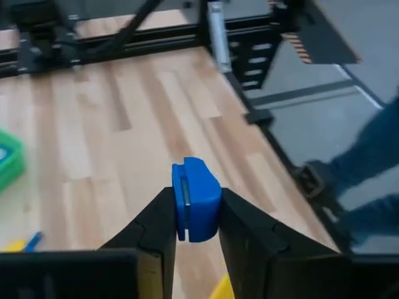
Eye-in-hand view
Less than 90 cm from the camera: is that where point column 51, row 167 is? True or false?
true
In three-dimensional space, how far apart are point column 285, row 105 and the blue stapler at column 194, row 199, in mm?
~1849 mm
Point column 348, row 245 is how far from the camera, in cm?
~41.4 cm
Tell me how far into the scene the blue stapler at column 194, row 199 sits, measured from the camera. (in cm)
~8.9 cm
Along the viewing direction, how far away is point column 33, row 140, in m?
~0.451 m
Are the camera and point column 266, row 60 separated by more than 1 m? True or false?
false
